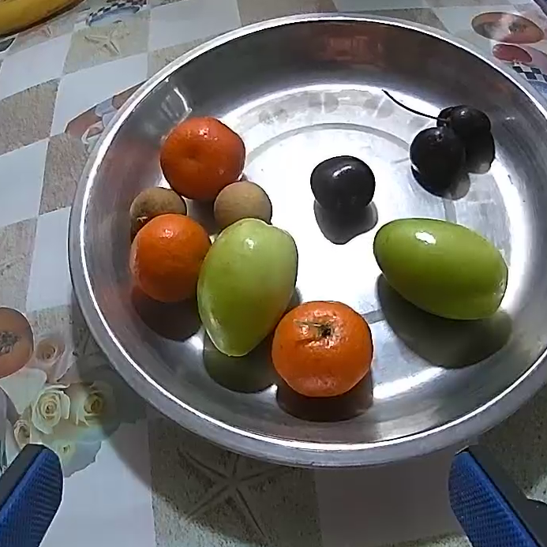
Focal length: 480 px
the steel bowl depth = 10 inches
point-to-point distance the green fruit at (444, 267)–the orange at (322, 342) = 2 inches
